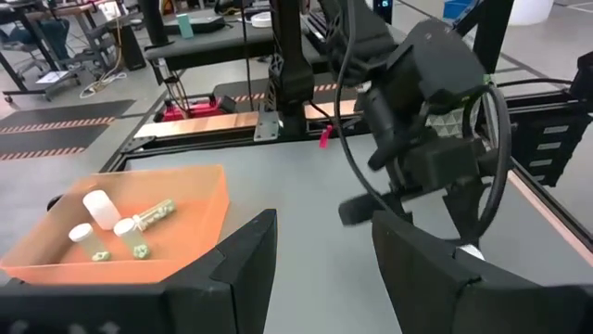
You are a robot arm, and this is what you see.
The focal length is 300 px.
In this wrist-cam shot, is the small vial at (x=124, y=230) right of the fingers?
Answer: No
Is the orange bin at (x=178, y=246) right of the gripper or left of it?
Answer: Left
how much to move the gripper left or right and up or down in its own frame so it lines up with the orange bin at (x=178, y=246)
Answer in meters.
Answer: Left 0.188 m; down 0.200 m
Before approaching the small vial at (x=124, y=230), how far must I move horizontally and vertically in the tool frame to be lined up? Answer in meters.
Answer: Left 0.243 m; down 0.156 m
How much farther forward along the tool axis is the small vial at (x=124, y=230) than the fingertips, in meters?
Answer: Approximately 0.248 m
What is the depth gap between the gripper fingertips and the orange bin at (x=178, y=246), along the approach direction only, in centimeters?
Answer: Approximately 27.7 cm
